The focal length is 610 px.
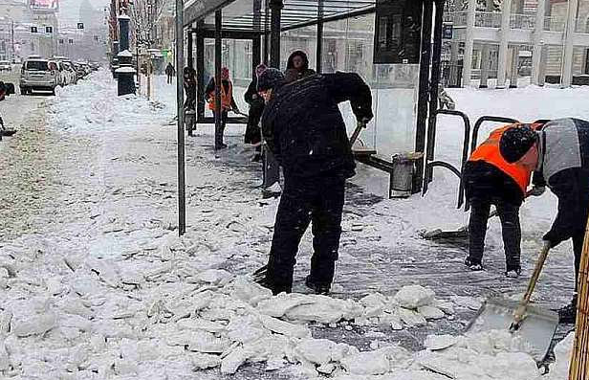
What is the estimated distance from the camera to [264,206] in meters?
6.77

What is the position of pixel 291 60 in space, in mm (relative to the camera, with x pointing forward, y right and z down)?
(6813, -39, -1467)

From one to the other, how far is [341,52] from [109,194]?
4796 millimetres

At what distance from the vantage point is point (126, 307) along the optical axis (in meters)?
3.86

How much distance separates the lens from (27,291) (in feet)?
12.8

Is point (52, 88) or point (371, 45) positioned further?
point (52, 88)

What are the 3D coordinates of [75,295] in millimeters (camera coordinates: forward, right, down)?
(3977, -1437, 686)

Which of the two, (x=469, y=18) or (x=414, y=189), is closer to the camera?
(x=414, y=189)

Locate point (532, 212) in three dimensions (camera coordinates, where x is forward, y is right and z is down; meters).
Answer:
(6.61, 2.54, 0.24)

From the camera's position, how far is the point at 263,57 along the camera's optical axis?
12.3 m

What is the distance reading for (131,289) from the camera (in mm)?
4220

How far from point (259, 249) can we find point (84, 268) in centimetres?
147

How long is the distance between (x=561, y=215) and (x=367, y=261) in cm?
181

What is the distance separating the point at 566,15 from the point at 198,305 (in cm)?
3401

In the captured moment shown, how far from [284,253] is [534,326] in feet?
5.34

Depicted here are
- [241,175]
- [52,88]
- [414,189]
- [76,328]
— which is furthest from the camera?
[52,88]

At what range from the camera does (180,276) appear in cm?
443

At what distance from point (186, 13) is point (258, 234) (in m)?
6.68

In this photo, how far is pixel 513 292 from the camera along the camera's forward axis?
4.49 m

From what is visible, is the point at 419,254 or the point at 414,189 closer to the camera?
the point at 419,254

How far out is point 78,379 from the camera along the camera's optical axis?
304 centimetres

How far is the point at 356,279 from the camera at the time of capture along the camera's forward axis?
15.4 feet

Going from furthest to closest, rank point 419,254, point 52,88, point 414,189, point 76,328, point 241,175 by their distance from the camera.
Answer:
point 52,88 → point 241,175 → point 414,189 → point 419,254 → point 76,328
